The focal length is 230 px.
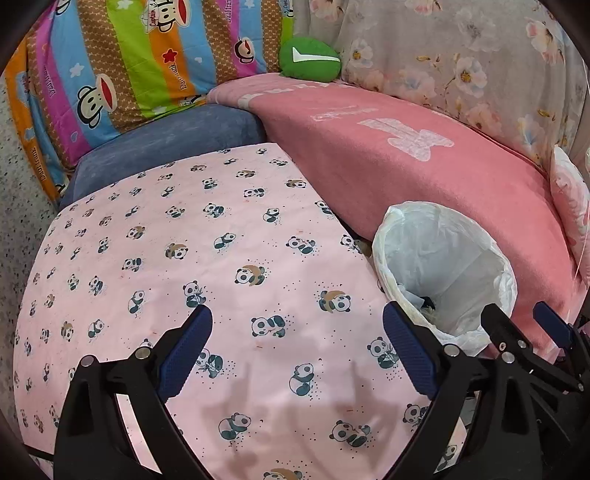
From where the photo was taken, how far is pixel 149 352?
65 mm

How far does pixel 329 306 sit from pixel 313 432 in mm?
134

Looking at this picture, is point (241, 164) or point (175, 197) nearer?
point (175, 197)

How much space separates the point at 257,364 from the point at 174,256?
0.181 m

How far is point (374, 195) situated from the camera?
487 mm

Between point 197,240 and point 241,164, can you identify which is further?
point 241,164

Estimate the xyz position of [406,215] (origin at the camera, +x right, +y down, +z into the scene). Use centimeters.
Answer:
(17.8, -4.0, 33.1)

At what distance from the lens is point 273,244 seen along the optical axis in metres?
0.294

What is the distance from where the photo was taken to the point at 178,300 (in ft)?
0.769

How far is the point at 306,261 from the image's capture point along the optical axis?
0.277 m

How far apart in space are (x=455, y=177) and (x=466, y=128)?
0.563 metres

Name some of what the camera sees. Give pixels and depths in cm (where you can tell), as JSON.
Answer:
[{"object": "pink panda-print cloth", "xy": [184, 240], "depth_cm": 29.7}, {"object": "striped monkey-print cushion", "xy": [110, 74]}]

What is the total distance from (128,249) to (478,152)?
0.902 m

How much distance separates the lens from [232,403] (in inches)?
6.43

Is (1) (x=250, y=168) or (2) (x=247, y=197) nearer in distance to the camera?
(2) (x=247, y=197)

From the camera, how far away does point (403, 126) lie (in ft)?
1.801

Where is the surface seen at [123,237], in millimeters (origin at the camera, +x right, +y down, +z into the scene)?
(-285, -4, 297)

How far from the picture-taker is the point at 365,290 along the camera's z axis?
0.248 meters
